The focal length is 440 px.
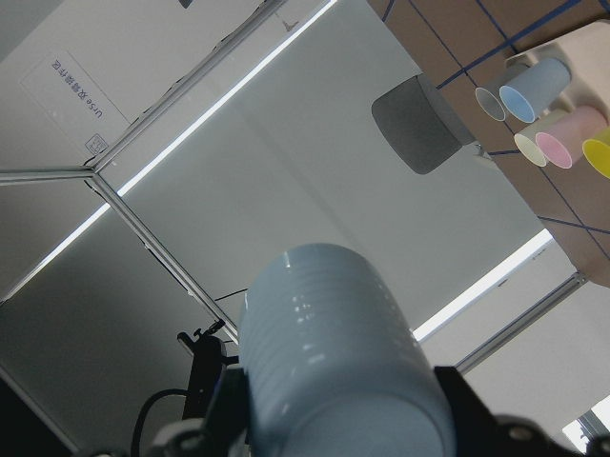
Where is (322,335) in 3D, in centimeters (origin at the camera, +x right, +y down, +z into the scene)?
(0.5, 3.2, 13.0)

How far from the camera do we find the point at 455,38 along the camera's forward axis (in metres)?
0.932

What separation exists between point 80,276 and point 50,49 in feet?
4.164

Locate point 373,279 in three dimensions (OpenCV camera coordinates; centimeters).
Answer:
(2.5, 1.9, 16.6)

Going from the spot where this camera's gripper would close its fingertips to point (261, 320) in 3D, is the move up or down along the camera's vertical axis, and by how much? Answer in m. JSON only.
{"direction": "up", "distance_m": 0.025}

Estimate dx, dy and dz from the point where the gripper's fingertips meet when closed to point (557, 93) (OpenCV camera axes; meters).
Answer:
(0.384, -0.271, 0.539)

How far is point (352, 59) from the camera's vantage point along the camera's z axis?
2.298 metres

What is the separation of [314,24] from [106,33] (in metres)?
1.133

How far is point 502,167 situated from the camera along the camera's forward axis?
4.048 feet

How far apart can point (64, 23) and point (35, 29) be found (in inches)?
6.58

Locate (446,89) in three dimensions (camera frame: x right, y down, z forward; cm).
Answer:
(36.9, -37.0, 117.3)

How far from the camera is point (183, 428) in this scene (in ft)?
0.365

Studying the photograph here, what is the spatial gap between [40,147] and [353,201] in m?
1.791

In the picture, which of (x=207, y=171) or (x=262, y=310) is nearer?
(x=262, y=310)

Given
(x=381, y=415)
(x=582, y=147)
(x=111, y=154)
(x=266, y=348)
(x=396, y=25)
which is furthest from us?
(x=111, y=154)

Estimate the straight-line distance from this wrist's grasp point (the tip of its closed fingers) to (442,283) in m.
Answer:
2.428

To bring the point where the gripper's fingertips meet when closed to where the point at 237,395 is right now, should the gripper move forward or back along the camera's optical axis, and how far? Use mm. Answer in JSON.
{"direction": "back", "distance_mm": 27}

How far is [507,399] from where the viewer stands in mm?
2444

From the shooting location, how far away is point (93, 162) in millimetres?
1308

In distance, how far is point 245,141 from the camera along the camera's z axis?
239.0 centimetres

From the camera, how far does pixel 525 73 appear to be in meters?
0.704

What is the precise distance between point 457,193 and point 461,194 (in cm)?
2.1

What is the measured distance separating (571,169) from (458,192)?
1.484 meters

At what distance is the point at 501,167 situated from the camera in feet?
4.048

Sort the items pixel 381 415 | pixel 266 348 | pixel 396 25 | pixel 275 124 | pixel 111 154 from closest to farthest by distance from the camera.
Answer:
pixel 381 415 < pixel 266 348 < pixel 396 25 < pixel 111 154 < pixel 275 124

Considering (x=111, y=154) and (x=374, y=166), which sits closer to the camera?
(x=111, y=154)

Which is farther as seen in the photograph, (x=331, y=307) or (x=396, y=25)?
(x=396, y=25)
